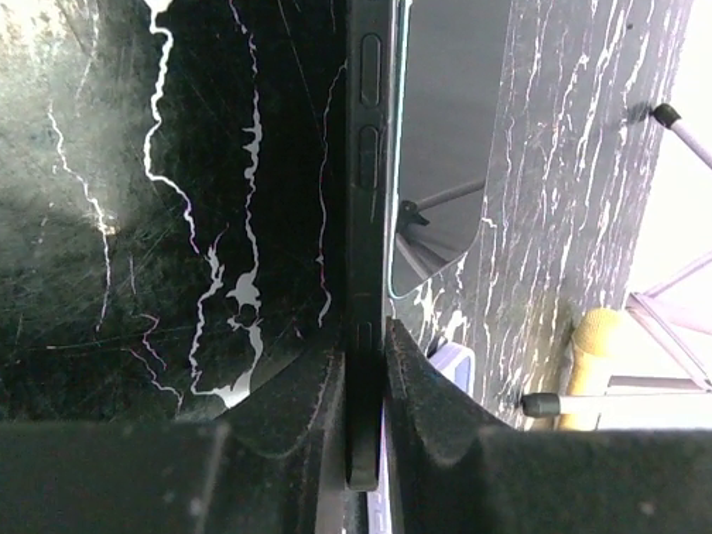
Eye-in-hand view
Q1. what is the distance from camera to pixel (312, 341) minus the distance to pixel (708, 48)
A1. -52.1 cm

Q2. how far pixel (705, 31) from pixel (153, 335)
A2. 75.2 cm

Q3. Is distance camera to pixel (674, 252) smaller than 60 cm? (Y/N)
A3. N

